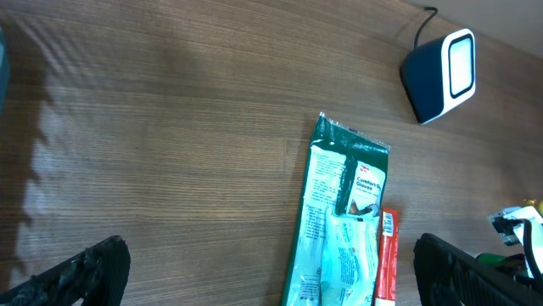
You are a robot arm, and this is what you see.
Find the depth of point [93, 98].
10.7 in
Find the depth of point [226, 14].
13.6 in
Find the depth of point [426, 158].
17.9 in
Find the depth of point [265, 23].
14.4 in
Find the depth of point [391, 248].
15.0 in
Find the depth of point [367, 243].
12.9 in
